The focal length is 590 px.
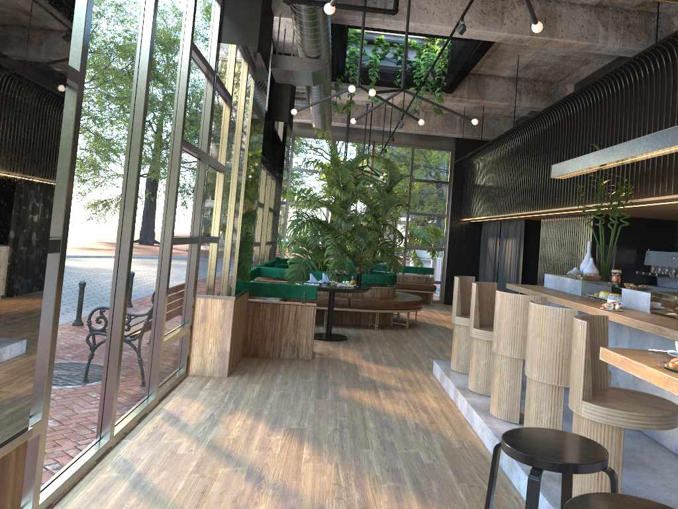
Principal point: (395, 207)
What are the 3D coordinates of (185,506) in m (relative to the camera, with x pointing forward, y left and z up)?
(3.05, 1.09, -1.55)

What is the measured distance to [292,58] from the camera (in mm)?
6877

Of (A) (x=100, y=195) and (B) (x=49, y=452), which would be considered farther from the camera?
(A) (x=100, y=195)

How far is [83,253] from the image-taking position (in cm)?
322

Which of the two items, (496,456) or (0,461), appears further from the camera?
(496,456)

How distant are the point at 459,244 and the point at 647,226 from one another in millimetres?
6286

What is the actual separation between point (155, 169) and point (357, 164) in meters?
6.60

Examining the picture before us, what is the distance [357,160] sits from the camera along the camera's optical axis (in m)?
11.2

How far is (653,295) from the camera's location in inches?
175

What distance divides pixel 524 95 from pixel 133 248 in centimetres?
784

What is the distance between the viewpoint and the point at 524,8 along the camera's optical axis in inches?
275

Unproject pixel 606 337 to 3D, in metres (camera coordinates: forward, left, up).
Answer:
(3.37, -1.21, -0.74)

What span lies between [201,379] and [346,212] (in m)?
5.64

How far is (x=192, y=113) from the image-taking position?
5.29m

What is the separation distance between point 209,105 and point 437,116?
27.5 ft

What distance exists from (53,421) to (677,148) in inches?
175

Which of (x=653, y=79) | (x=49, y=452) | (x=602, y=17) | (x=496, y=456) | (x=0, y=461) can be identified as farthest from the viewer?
(x=602, y=17)

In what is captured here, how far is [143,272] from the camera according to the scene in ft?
14.0

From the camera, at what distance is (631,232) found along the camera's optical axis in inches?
324

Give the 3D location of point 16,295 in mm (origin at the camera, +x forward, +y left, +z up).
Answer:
(1719, 1108, -257)

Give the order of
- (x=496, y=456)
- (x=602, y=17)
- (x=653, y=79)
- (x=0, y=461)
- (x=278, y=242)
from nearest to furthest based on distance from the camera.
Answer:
(x=0, y=461), (x=496, y=456), (x=653, y=79), (x=602, y=17), (x=278, y=242)

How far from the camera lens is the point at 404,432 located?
14.7ft
